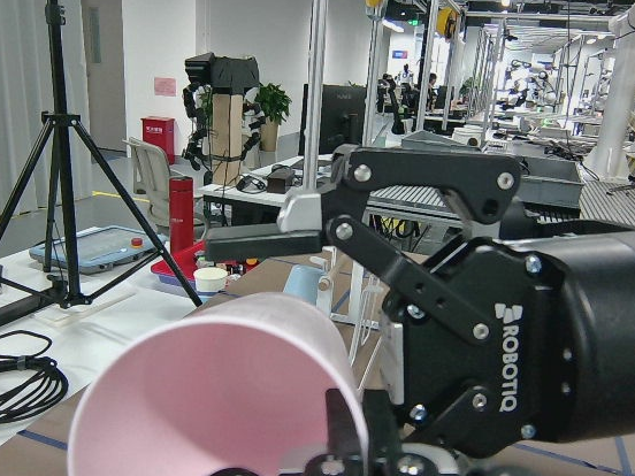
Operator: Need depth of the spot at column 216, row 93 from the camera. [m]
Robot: 2.179 m
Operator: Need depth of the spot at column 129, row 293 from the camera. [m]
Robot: 1.241 m
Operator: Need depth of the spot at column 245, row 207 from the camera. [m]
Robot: 2.236 m
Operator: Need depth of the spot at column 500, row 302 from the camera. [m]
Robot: 0.187 m
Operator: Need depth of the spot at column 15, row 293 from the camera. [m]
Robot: 1.194 m
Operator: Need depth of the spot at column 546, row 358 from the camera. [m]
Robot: 0.188 m
